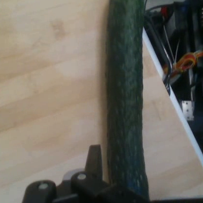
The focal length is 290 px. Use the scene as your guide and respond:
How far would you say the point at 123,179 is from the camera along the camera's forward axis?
0.258 metres

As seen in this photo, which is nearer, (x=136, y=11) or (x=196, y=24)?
(x=136, y=11)

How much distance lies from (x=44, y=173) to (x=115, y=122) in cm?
8.4

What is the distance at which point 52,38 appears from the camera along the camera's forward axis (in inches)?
12.48

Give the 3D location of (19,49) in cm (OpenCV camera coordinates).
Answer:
(-8.6, -5.4, 31.1)

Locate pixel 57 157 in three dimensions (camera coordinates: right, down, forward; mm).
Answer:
(-43, 55, 290)

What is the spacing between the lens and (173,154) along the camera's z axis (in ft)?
0.990

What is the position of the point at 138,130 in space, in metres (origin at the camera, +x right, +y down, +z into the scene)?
(0.034, 0.026, 0.271)

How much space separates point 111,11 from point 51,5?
0.224 ft

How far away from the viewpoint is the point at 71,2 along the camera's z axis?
330 mm

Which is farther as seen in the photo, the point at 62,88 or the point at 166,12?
the point at 166,12

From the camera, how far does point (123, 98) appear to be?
273mm

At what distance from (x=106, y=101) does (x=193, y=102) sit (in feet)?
1.183

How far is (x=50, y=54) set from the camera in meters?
0.313

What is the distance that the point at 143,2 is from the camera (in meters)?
0.312

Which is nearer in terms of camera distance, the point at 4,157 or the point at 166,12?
the point at 4,157

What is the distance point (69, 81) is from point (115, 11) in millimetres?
87

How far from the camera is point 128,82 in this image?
0.275 metres

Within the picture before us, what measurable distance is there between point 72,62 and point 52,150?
0.309 feet

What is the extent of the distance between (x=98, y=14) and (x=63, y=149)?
0.154 meters

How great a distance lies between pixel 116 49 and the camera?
287mm
